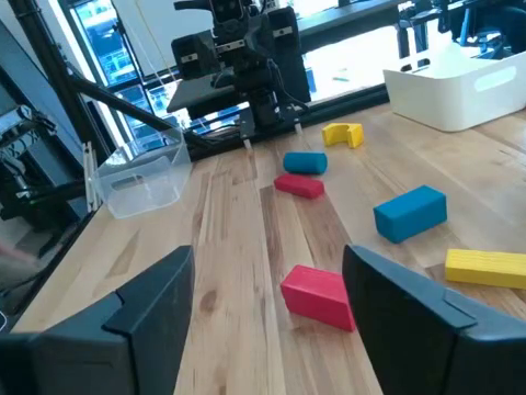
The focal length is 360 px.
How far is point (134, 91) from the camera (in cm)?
367.9
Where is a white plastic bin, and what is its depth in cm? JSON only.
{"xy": [453, 94], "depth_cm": 47.4}
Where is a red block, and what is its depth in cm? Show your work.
Position in the image: (313, 291)
Edges: (313, 318), (329, 272)
Size in the image = √((329 − 313)² + (318 − 272)²) = 49 px
Physical size ≈ 3.9 cm
Distance from the camera = focal length × physical size ÷ size in the image = 360 × 3.9 ÷ 49 = 28.7 cm
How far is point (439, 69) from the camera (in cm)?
62.7
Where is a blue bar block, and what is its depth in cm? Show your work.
Position in the image: (406, 215)
Edges: (377, 229), (445, 198)
Size in the image = √((445 − 377)² + (229 − 198)²) = 75 px
Physical size ≈ 6.8 cm
Distance from the camera = focal length × physical size ÷ size in the image = 360 × 6.8 ÷ 75 = 32.6 cm
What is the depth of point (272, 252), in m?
0.388
